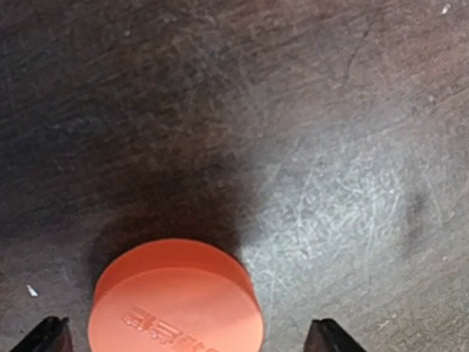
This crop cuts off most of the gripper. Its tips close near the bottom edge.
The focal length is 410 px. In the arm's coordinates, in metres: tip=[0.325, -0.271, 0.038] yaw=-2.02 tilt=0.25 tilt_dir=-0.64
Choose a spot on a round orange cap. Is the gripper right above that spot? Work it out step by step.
Round orange cap: pixel (176, 325)
Spot straight below the gripper: (187, 313)
Error right in the image ≈ -0.003 m
Error up in the image ≈ -0.005 m
Image right, in the arm's axes = (cos(yaw), sin(yaw)) = (cos(-2.02), sin(-2.02)) = (-0.434, -0.901)
Image up, in the arm's axes = (-sin(yaw), cos(yaw)) = (0.901, -0.434)
Move = error right × image right + error up × image up = -0.003 × (-0.434, -0.901) + (-0.005) × (0.901, -0.434) = (-0.003, 0.005) m
Target = tip + move = (0.325, -0.271) + (-0.003, 0.005) = (0.322, -0.266) m
Distance to move = √((-0.003)² + 0.005²) = 0.006 m
Lined up (within 0.02 m)? 0.006 < 0.02, so yes
